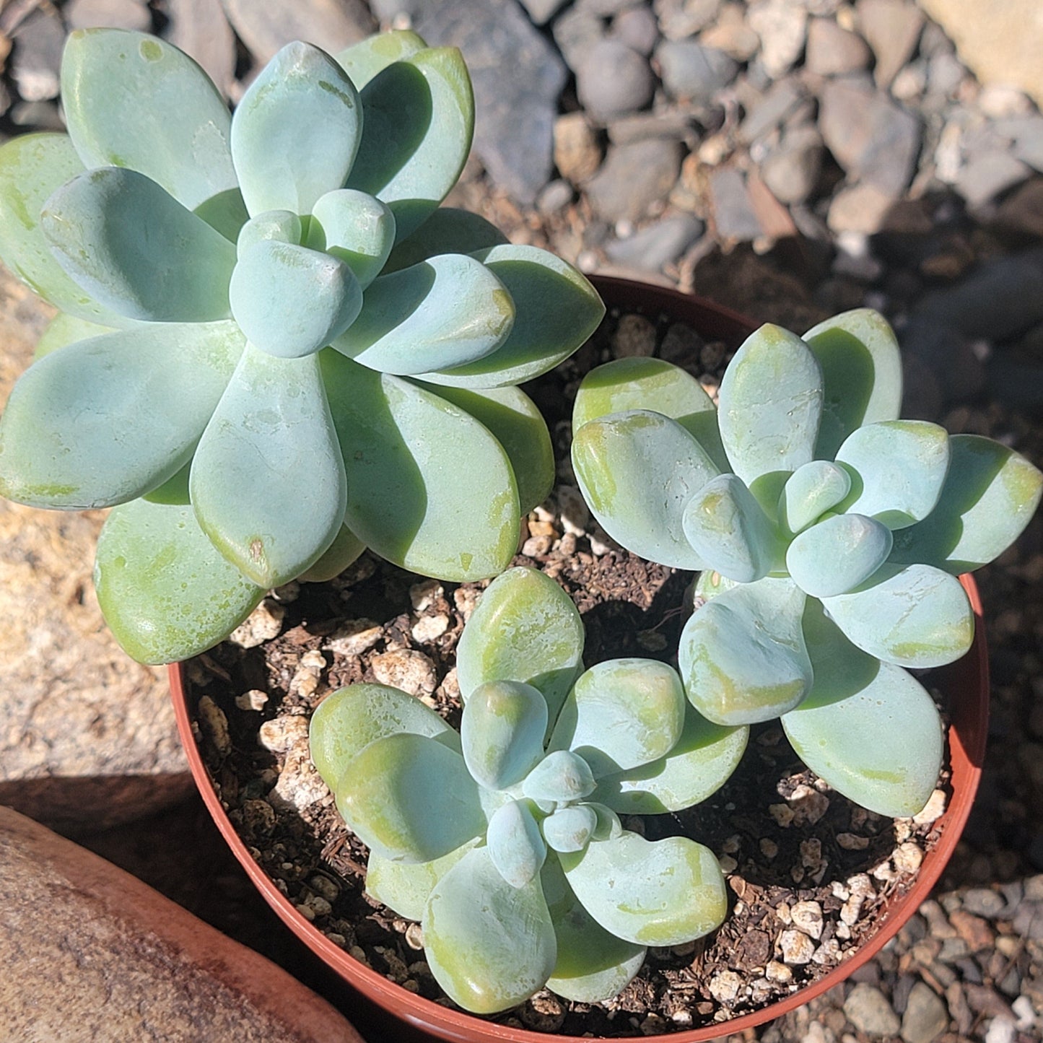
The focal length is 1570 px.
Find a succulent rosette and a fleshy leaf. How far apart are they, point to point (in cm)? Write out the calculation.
Succulent rosette: at (530, 806), depth: about 20.3 cm
Fleshy leaf: at (271, 469), depth: about 19.6 cm
Gap in the image plane: about 5.4 cm
Depth gap = 20.3 - 19.6 = 0.7 cm
Total distance = sqrt(gap in the image plane^2 + depth gap^2) = sqrt(5.4^2 + 0.7^2) = 5.4 cm
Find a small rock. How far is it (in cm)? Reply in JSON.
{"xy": [613, 80], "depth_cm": 35.5}
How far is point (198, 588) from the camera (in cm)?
20.9
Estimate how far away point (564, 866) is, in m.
0.21
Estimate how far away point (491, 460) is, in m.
0.21
